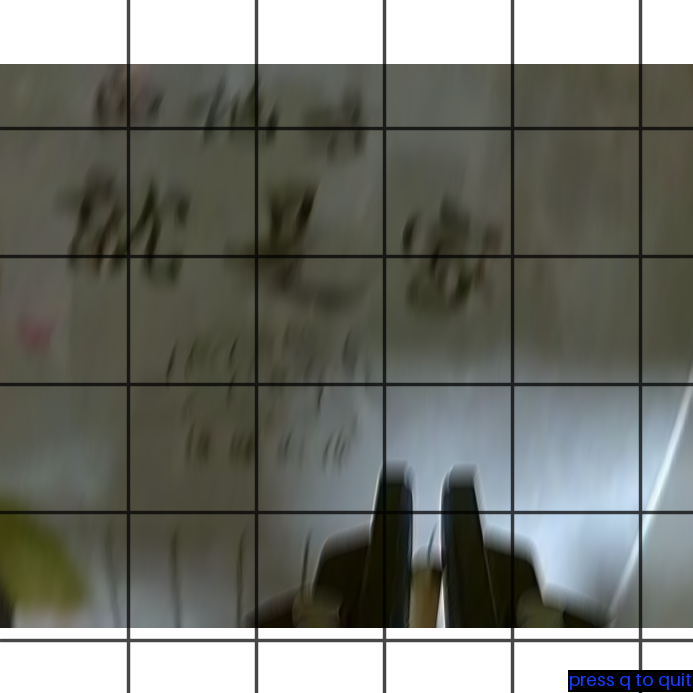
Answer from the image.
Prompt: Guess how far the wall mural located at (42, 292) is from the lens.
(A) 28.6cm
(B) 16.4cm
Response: A

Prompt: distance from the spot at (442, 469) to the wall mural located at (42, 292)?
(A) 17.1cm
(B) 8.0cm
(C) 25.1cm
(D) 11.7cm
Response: C

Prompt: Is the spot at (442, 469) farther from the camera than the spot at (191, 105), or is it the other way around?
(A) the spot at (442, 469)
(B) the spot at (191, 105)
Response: A

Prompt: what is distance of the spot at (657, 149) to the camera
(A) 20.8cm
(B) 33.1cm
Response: B

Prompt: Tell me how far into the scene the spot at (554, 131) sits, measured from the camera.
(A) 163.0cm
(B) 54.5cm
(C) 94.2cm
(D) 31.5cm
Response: D

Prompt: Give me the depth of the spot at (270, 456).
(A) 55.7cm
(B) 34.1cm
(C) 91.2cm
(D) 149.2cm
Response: B

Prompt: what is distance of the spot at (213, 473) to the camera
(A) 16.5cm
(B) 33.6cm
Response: B

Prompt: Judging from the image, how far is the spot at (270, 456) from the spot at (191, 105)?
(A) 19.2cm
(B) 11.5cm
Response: A

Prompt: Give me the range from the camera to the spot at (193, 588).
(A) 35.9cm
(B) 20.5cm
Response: A

